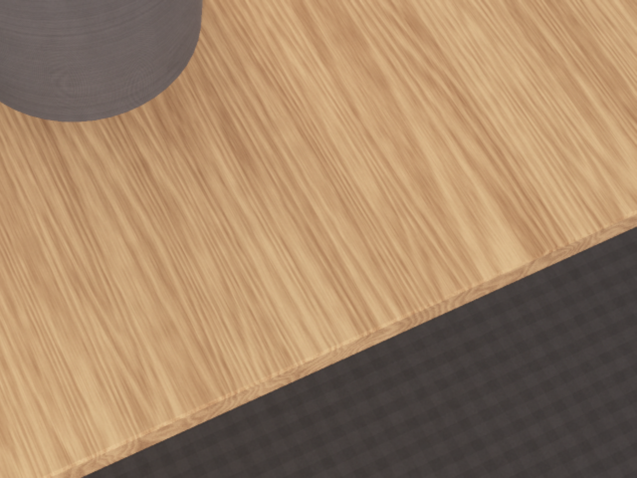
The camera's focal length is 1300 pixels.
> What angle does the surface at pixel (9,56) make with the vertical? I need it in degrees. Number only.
3
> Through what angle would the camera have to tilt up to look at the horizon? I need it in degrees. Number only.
62
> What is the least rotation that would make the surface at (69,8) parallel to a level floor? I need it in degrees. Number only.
88
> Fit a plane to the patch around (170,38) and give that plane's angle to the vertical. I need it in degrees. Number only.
3
